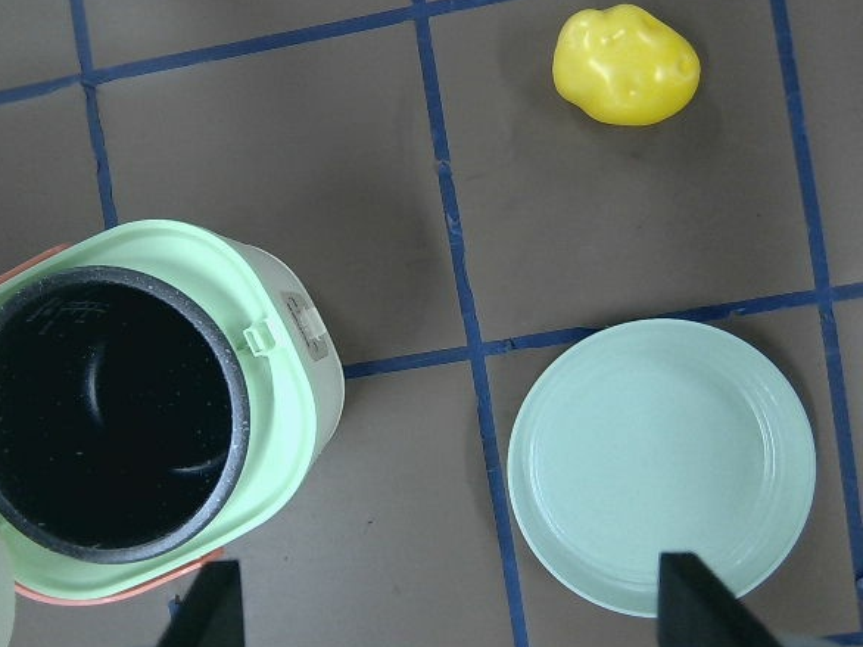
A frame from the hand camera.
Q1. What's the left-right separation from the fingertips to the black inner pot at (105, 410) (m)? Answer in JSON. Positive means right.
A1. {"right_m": -0.195}

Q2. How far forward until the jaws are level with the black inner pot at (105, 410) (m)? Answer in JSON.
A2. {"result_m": 0.267}

